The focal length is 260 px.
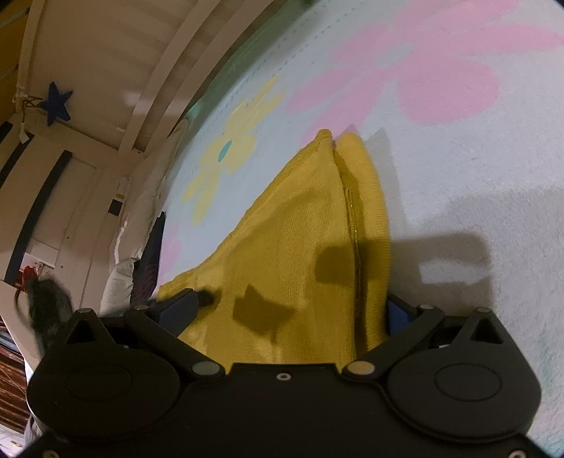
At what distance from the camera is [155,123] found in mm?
1032

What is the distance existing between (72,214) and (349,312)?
4.145 feet

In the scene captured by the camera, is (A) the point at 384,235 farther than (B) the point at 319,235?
No

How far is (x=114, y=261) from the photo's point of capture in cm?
89.0

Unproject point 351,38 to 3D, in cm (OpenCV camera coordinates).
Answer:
(8.4, -24.4, 25.9)

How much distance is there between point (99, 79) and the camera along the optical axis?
0.790m

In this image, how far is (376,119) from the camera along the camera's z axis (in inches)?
7.16

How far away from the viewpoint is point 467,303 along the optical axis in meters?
0.094

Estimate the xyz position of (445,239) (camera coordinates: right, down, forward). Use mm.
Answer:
(79, 3, 114)

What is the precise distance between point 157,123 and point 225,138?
30.41 inches

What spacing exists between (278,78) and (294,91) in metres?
0.101

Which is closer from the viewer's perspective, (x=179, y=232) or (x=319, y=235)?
(x=319, y=235)

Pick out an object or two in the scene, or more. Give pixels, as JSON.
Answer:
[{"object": "dark blue star", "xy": [56, 107]}]

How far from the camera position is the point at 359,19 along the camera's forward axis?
0.262 m

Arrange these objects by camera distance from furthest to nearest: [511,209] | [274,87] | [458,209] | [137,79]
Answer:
[137,79] > [274,87] > [458,209] > [511,209]

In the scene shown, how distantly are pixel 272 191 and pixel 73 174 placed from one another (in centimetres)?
127.7

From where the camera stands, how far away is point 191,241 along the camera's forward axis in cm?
42.9

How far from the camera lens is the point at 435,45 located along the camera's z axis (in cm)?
15.0
